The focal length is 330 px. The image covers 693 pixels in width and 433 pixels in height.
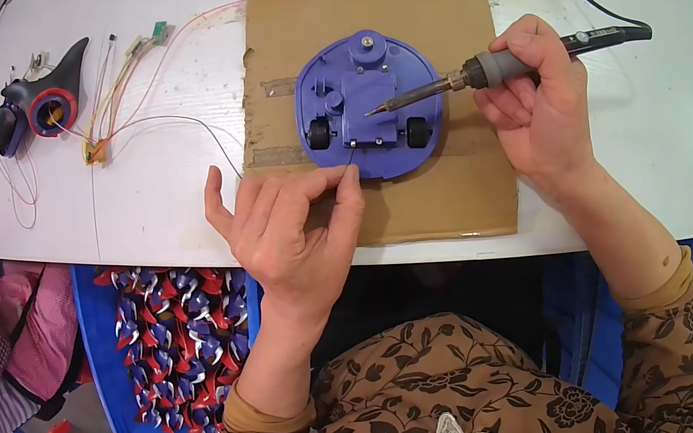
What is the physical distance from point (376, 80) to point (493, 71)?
83mm

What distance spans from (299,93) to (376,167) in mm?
79

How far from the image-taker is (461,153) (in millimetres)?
242

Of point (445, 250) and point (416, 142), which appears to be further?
point (445, 250)

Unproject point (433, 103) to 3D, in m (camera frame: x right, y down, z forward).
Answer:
(0.064, -0.083, 0.226)

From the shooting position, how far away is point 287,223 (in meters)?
0.185

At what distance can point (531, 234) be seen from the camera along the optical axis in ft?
0.828

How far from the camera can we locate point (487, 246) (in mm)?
253

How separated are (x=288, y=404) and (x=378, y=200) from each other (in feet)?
0.669

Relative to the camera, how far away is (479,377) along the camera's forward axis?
0.276 m

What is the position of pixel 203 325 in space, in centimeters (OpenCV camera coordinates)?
(-26.7, 20.2, 54.7)

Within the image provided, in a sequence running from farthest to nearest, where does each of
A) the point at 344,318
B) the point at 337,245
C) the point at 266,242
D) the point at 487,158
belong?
1. the point at 344,318
2. the point at 487,158
3. the point at 337,245
4. the point at 266,242

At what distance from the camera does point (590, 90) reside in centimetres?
23.1

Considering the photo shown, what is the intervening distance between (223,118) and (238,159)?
39mm

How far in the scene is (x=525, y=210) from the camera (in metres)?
0.248

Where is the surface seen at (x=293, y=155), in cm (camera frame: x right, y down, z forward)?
(-4.1, -4.7, 24.9)

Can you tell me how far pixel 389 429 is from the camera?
0.222m

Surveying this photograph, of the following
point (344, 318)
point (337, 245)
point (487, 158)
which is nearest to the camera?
point (337, 245)

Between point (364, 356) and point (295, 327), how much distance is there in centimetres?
15.5

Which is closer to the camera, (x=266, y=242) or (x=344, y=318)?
(x=266, y=242)

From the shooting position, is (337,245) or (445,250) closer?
(337,245)

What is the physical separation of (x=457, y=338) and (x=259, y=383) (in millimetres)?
210

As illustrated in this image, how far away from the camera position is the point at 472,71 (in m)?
0.168
